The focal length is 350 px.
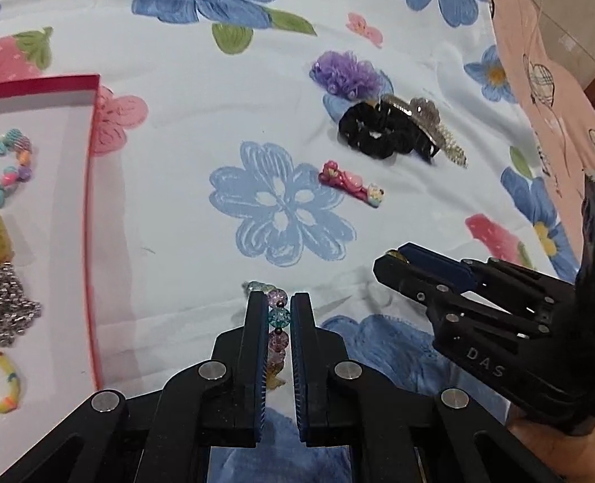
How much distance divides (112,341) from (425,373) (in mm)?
181

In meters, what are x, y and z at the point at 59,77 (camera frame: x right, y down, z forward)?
(-0.180, -0.122, 0.196)

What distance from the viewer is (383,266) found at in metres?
0.21

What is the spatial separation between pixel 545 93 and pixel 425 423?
1.20 metres

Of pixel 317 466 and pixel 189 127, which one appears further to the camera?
pixel 189 127

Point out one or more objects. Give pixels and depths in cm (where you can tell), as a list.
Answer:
- white cloth (192,81): 27.5 cm
- pink printed fabric (554,69): 86.7 cm
- silver sparkly clip (3,307): 13.1 cm
- pastel bead bracelet (5,165)

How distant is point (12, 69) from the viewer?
0.21 m

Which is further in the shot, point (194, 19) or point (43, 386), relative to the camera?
point (194, 19)

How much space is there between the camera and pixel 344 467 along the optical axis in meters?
0.14

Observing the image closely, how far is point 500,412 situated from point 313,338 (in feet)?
0.73

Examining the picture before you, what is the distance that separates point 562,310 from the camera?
0.15 metres

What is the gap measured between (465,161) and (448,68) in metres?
0.27

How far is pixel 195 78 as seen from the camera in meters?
0.28

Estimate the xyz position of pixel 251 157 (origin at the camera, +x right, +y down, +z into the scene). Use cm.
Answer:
(-3.5, -6.4, 25.8)

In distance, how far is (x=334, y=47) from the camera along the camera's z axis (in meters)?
0.43

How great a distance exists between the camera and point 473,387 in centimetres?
21.8

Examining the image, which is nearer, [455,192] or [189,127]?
[189,127]

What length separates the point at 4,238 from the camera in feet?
0.46
